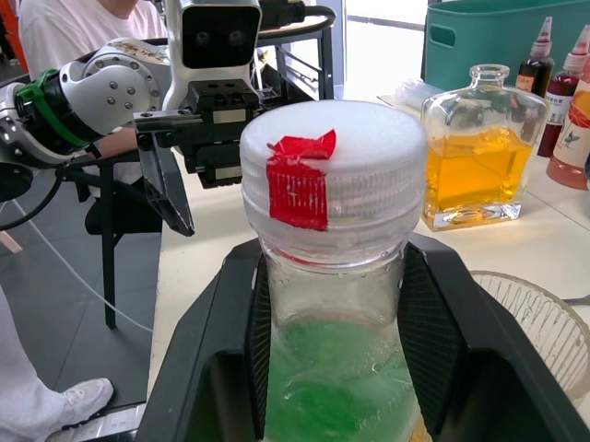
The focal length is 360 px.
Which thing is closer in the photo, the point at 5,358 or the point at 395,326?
the point at 395,326

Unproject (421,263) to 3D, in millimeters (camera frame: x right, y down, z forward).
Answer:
(26, 9, 75)

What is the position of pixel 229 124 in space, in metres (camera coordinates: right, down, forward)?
(-0.036, -0.050, 0.194)

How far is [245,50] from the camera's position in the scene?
0.196 metres

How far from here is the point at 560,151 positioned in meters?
0.397

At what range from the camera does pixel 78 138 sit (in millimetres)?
276

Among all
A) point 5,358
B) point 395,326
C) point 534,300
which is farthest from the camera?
point 5,358

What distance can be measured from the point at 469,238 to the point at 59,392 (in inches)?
47.35

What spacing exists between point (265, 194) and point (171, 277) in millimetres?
282

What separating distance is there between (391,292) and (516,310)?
0.132m

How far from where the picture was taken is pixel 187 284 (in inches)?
12.36

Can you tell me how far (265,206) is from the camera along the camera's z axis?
2.63 inches

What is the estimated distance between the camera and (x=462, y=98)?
0.312 meters

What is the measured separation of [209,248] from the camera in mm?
353

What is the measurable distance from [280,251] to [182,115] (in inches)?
5.52

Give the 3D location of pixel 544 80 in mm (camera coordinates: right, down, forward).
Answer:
(330, -184, 476)

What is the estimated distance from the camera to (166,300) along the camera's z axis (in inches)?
11.76

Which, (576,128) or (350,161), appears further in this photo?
(576,128)

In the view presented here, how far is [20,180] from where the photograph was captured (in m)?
0.290

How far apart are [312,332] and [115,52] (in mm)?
257

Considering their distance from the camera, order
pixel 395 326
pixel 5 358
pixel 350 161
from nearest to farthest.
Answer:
pixel 350 161
pixel 395 326
pixel 5 358

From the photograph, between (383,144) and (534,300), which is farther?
(534,300)

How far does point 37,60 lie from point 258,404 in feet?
3.319
